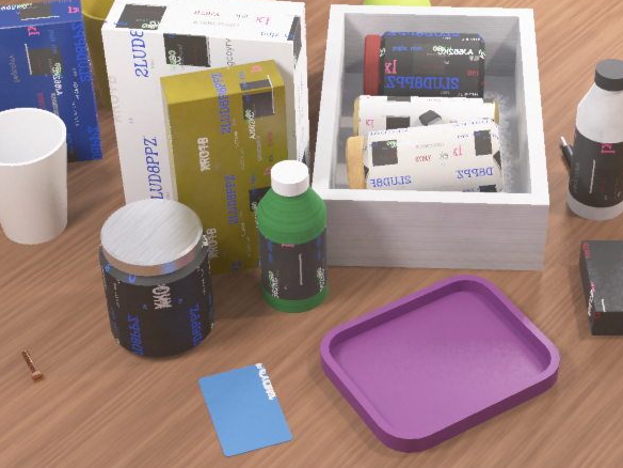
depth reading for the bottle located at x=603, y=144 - 1.27 meters
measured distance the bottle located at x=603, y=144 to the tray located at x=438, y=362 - 0.25 meters
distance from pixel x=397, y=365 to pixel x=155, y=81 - 0.31 meters
